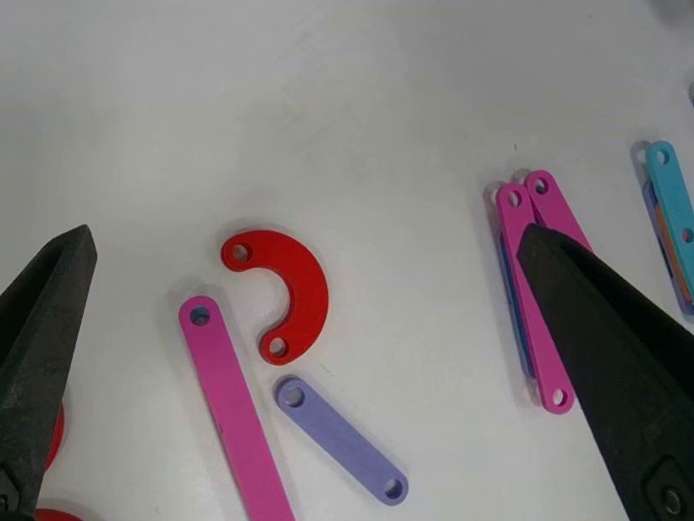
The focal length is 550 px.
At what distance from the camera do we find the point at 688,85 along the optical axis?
1.270ft

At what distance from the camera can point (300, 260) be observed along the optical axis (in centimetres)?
27.6

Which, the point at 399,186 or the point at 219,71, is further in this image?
the point at 399,186

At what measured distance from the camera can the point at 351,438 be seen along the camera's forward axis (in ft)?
0.912

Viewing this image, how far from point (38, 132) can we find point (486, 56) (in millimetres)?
252

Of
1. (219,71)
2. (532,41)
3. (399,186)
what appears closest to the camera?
(219,71)

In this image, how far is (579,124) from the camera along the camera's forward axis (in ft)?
1.158

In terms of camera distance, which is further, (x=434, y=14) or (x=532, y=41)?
(x=532, y=41)

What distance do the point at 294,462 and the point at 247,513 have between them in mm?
33

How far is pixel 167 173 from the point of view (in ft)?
0.857

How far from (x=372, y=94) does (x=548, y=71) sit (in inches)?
4.63

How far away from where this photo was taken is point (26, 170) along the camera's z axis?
0.779 feet

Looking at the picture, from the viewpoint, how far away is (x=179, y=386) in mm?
254

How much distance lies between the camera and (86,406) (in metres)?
0.238

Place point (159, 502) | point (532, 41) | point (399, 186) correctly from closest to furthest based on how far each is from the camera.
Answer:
point (159, 502) → point (399, 186) → point (532, 41)

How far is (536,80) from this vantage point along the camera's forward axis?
0.345 metres

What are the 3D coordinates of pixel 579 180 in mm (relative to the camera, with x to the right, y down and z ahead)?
(137, -48, 349)

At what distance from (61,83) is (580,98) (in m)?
0.298

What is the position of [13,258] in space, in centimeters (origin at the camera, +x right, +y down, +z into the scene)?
(-15.3, -0.1, 23.2)

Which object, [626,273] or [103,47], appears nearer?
[103,47]

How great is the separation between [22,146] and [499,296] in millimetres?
262

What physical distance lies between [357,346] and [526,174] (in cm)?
14.5

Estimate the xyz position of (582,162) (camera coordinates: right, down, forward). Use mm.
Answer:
(140, -59, 351)
